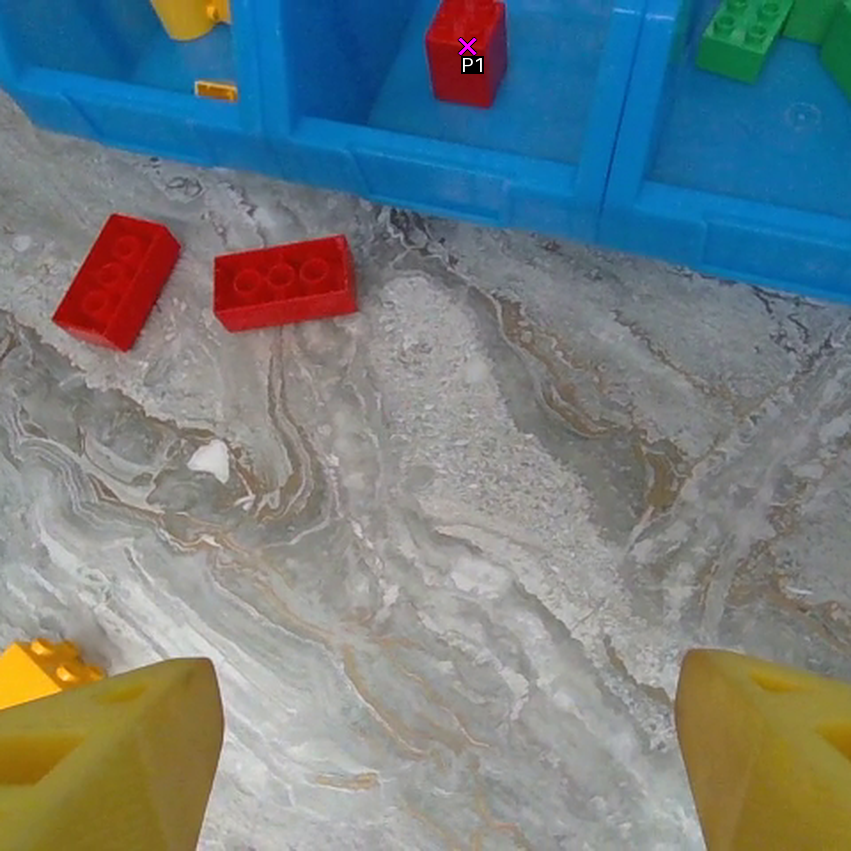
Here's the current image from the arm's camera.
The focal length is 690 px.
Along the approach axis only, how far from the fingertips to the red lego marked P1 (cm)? 30.9
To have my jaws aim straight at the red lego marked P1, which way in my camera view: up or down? up
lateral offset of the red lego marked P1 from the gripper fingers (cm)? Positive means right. 1.2
